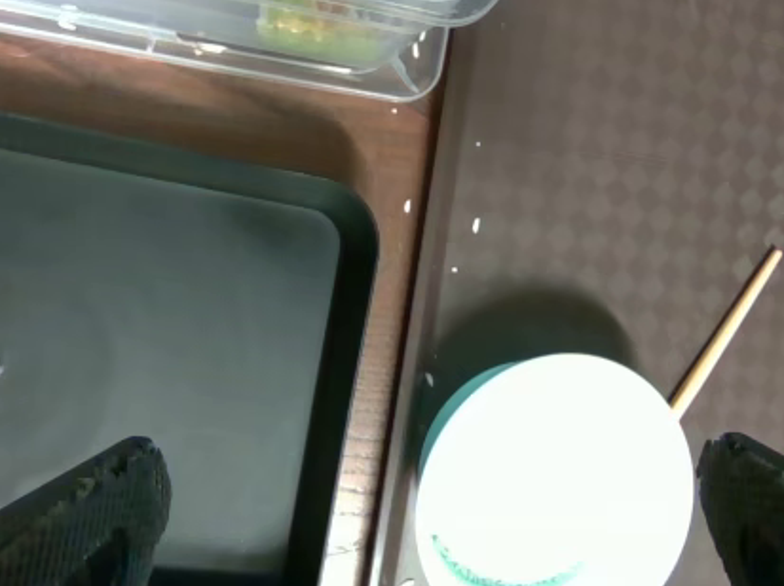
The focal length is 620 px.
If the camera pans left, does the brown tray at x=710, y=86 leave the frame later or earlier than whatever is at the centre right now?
Earlier
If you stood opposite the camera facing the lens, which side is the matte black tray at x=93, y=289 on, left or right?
Right
